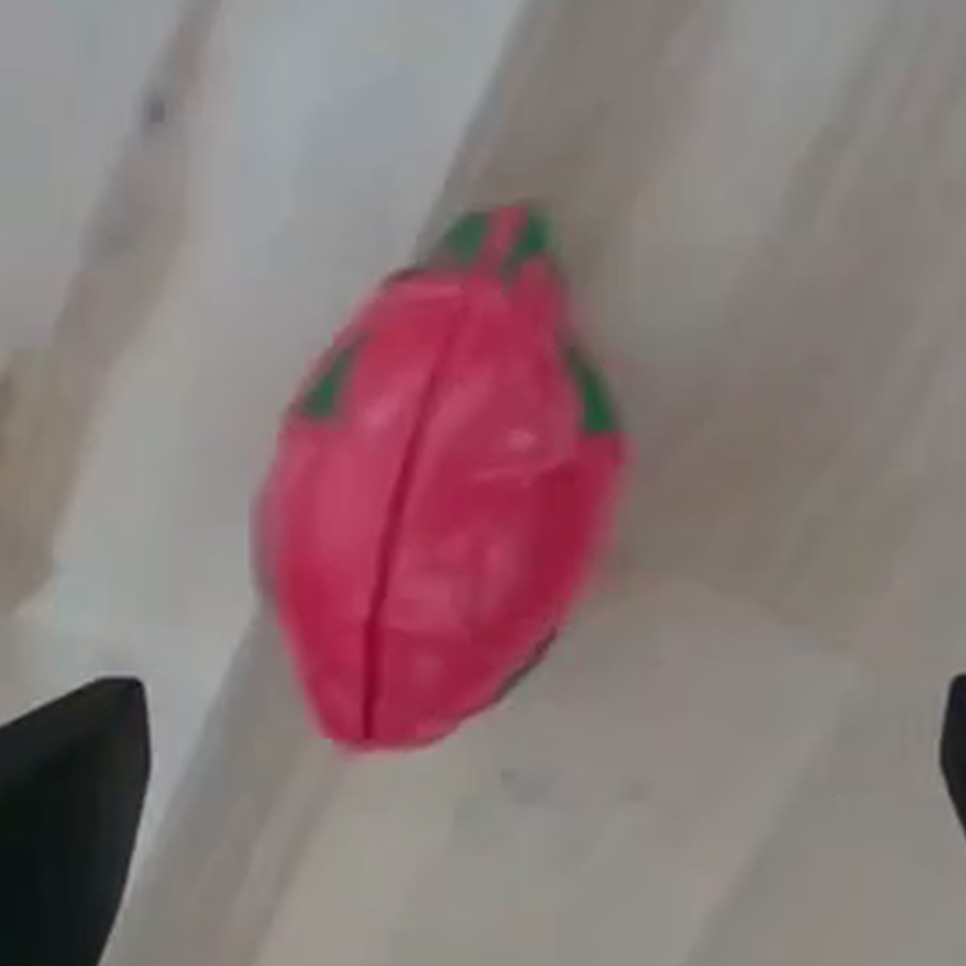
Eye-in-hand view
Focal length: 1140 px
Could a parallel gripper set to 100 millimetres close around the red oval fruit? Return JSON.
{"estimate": true}

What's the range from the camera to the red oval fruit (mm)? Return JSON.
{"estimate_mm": 136}

